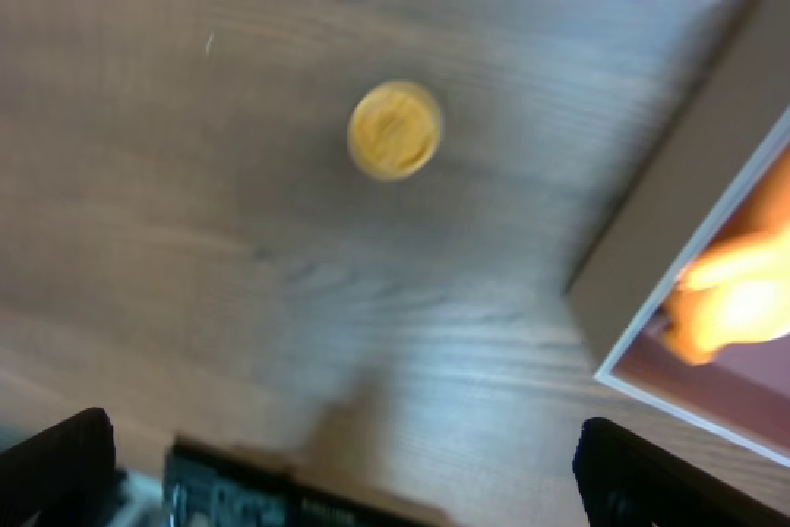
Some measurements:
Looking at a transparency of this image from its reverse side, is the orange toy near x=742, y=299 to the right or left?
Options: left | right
left
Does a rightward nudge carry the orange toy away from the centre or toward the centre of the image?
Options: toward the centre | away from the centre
away from the centre
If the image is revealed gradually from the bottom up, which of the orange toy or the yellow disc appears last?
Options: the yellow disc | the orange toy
the yellow disc
